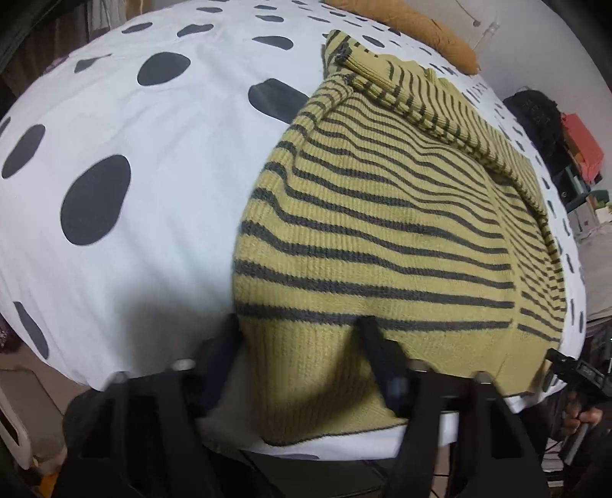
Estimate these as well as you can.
Prompt: Which is farther out, the spot at (x=165, y=151) or the spot at (x=150, y=397)?
Response: the spot at (x=165, y=151)

Prompt: What depth does the camera see the spot at (x=264, y=287) at in inches?
Response: 4.2 inches

Prompt: Is the spot at (x=258, y=249) at a shallower depth than the spot at (x=220, y=118)?
Response: yes

Prompt: distance camera the spot at (x=384, y=299)
(in inches)
Response: 4.8 inches

Prompt: Tell me the distance between the camera and the spot at (x=219, y=202). (in inches)
Response: 4.6 inches

